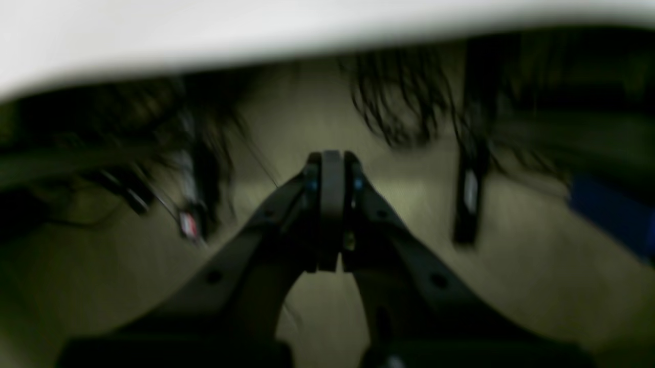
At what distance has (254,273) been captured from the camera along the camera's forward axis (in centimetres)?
6.6

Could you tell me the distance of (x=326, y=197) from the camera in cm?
9.5

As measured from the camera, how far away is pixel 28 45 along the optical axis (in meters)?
0.179

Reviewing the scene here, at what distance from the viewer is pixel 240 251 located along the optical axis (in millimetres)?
70

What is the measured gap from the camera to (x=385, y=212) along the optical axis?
0.086 meters

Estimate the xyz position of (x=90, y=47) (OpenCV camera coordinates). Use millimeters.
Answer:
(-152, -87, 172)

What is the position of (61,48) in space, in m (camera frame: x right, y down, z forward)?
(-0.175, -0.089, 0.176)

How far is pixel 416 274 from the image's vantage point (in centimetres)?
6.3

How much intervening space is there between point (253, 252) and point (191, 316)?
0.020 m

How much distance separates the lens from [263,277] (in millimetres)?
71

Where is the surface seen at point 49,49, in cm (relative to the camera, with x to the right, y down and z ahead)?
(-18.5, -9.0, 17.7)

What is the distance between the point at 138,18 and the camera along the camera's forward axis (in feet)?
0.520

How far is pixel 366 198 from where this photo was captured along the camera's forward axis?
0.093 m
